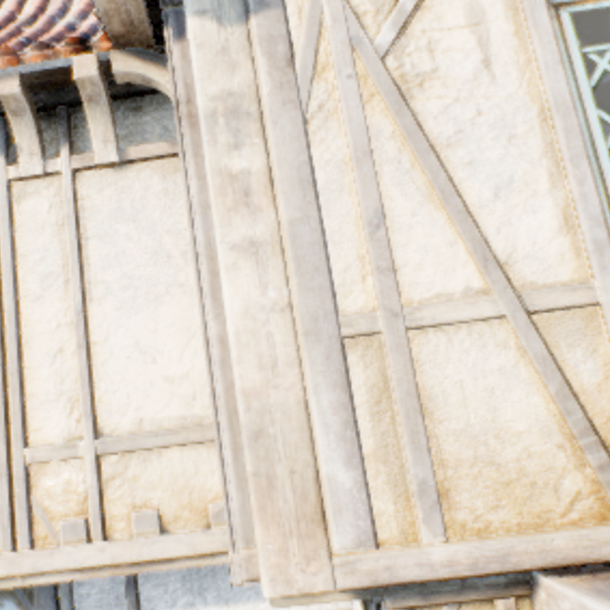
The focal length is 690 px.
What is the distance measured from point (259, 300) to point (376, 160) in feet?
2.72

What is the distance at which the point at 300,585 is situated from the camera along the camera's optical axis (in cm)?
284

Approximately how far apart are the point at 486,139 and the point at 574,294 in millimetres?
770

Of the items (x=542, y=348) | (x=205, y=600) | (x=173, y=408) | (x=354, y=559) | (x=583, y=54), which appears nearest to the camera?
(x=354, y=559)

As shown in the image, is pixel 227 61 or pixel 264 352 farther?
pixel 227 61

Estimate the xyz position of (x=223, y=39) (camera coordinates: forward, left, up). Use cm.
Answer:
(323, 40, 127)

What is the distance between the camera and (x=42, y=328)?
4.08 m

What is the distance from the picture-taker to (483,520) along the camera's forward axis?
9.63 ft

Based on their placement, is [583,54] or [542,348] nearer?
[542,348]

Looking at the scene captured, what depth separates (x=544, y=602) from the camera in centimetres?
294

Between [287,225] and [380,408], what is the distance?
0.87m

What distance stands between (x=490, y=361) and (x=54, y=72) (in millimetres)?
2987

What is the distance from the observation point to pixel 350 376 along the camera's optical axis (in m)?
3.00

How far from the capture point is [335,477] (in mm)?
2883

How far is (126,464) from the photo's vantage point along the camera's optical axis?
13.1ft

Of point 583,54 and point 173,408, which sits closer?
point 583,54

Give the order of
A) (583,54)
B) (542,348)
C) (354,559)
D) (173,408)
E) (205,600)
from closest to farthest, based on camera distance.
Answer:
(354,559) < (542,348) < (583,54) < (173,408) < (205,600)

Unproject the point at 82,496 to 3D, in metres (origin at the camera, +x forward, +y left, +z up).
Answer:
(3.93, 1.31, -1.12)

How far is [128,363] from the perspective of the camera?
408 centimetres

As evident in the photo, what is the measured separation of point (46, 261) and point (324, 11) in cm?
224

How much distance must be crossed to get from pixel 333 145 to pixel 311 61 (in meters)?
0.42

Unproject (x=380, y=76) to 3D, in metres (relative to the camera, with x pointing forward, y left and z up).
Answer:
(3.21, -0.33, 1.05)

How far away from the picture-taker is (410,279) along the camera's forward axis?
3086mm
